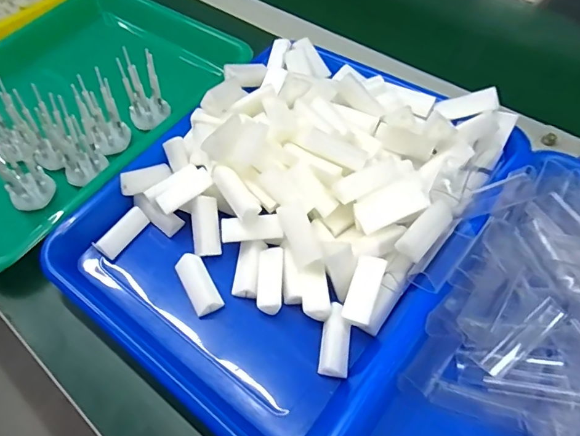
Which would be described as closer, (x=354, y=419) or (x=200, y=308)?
(x=354, y=419)

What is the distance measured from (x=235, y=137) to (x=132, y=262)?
0.129m

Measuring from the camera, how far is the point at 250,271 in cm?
32.9

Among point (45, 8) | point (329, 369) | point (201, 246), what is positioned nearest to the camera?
point (329, 369)

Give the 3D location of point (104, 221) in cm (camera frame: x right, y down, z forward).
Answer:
(-15.4, 0.3, 34.7)

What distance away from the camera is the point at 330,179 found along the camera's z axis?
34.8 cm

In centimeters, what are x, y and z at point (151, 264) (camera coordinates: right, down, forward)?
(-11.1, 3.7, 34.1)

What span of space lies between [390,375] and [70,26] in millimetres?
494

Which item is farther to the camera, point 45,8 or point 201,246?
point 45,8

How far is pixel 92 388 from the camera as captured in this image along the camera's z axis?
0.770 meters

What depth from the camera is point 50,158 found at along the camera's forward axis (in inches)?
15.05

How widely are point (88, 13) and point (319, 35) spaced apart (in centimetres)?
32.5

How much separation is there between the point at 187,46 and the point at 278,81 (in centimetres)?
25.1

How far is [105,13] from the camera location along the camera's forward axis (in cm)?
51.6

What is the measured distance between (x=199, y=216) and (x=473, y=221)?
0.194 metres

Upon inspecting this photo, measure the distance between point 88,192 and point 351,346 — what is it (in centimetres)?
23.2

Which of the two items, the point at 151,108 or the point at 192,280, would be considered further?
the point at 151,108

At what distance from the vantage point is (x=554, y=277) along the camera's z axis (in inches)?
12.55

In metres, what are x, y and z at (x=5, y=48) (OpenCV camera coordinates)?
(-0.312, -0.187, 0.445)

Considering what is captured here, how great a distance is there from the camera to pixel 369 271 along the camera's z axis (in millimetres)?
313

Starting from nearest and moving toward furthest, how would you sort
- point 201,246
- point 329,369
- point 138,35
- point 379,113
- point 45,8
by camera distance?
1. point 329,369
2. point 201,246
3. point 379,113
4. point 45,8
5. point 138,35

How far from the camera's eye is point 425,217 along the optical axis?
0.320 metres

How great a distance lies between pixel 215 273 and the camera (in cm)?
34.1
